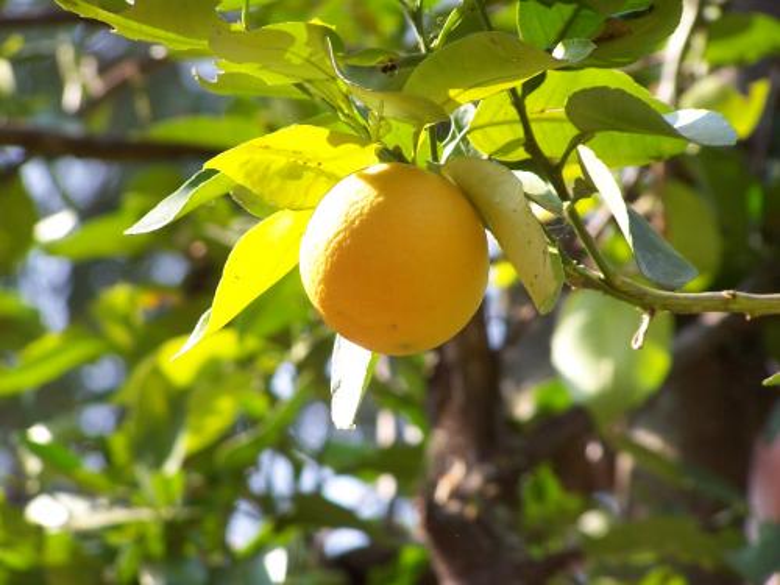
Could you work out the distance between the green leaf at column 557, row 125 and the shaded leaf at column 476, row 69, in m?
0.091 m.

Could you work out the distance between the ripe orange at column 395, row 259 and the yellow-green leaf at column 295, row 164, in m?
0.073 m.

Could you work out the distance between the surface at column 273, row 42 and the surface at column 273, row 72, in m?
0.023 m.

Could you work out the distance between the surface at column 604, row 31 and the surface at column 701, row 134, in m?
0.077 m.

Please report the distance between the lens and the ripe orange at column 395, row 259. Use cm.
86.3 cm.

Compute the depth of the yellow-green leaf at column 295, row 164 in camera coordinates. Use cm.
90.9 cm.

